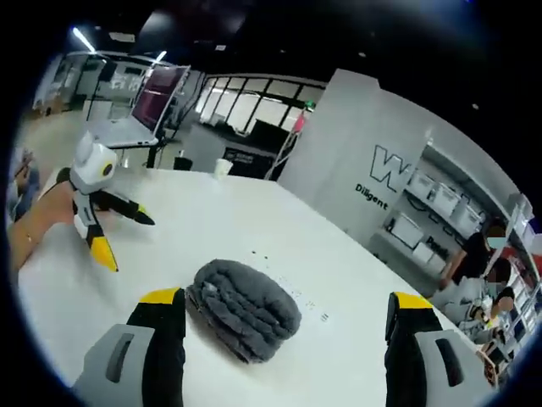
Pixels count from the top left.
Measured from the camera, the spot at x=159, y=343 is 45 mm away.
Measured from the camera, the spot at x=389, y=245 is 2050 mm away.
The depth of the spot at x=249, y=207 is 645 mm.
